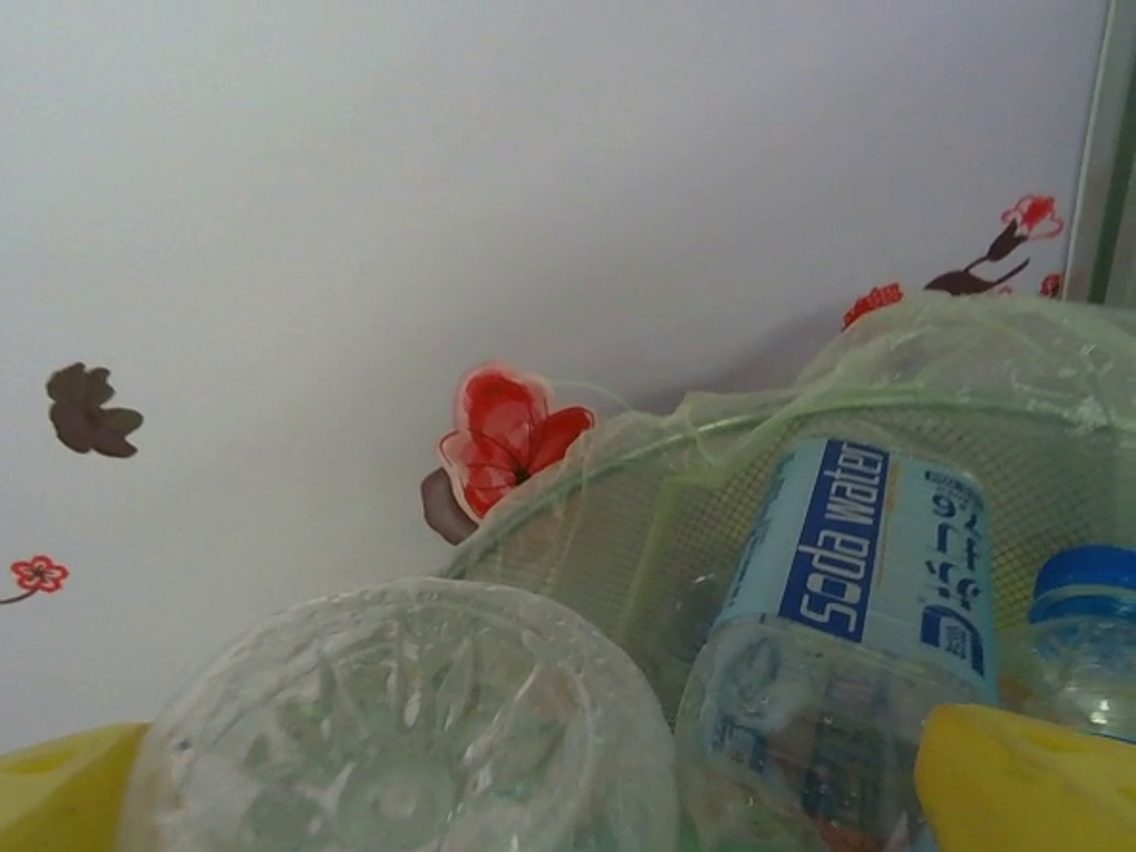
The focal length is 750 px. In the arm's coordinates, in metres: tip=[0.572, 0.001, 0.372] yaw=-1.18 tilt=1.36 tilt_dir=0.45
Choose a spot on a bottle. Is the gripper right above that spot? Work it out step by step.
Bottle: at (857, 621)
Where the gripper would land: (542, 752)
Offset right in the picture ~ 0.050 m
Offset up in the picture ~ 0.040 m
Picture right, in the arm's axes = (cos(yaw), sin(yaw)) = (cos(-1.18), sin(-1.18)) = (0.381, -0.925)
Picture up, in the arm's axes = (-sin(yaw), cos(yaw)) = (0.925, 0.381)
Move = offset right * picture right + offset up * picture up = 0.050 * (0.381, -0.925) + 0.040 * (0.925, 0.381) = (0.056, -0.031) m
New position = tip + move = (0.572, 0.001) + (0.056, -0.031) = (0.628, -0.030) m
Distance to move = sqrt(0.056**2 + (-0.031)**2) = 0.064 m
Lined up (within 0.02 m)? 0.064 >= 0.02, so no
